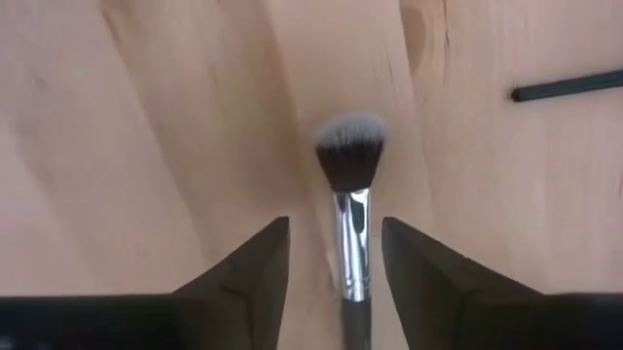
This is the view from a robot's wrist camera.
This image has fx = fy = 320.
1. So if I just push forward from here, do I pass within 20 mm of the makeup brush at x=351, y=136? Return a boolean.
false
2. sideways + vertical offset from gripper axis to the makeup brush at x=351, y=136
5 mm right, 30 mm up
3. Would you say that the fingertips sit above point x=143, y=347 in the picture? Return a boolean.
true
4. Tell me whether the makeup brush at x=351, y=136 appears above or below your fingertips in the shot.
above
